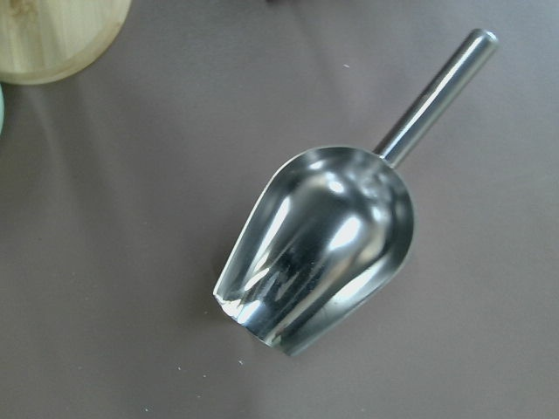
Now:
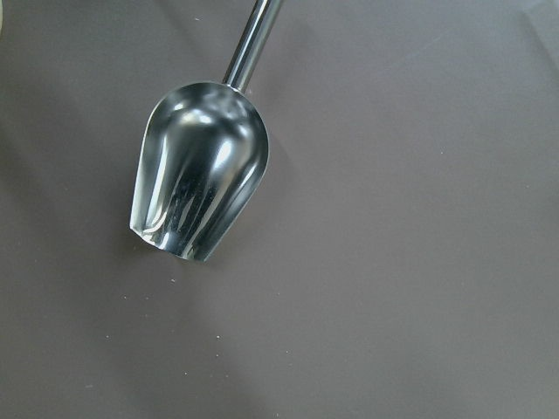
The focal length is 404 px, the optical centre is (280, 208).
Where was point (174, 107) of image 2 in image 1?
[308, 166]
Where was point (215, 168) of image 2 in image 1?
[332, 248]
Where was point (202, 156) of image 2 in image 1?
[320, 229]
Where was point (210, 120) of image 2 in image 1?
[342, 190]
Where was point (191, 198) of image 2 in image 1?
[294, 275]
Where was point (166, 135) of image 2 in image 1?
[289, 195]
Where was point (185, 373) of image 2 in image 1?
out of view
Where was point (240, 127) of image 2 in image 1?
[374, 207]
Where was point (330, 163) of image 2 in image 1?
[463, 270]
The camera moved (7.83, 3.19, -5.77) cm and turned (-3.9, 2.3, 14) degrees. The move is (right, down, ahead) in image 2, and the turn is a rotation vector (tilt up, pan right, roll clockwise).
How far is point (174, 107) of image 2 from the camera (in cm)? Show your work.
In image 1: (308, 166)
Lens distortion: small
Without the rotation = (308, 166) rotated by (3.9, -2.3, -14) degrees = (278, 135)
Disparity in x = 278 - 174 = 104 px
Pixels from centre = 278 - 280 = -2 px
Depth = (focal length * move right - pixels from centre * move ahead) / disparity = (404 * 7.83 - (-2) * (-5.77)) / 104 = (3163.32 - 11.54) / 104 = 3151.78 / 104 = 30.3 cm
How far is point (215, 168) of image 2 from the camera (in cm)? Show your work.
In image 1: (332, 248)
Lens distortion: small
Without the rotation = (332, 248) rotated by (3.9, -2.3, -14) degrees = (320, 209)
Disparity in x = 320 - 215 = 105 px
Pixels from centre = 320 - 280 = 40 px
Depth = (focal length * move right - pixels from centre * move ahead) / disparity = (404 * 7.83 - 40 * (-5.77)) / 105 = (3163.32 - (-230.8)) / 105 = 3394.12 / 105 = 32.3 cm
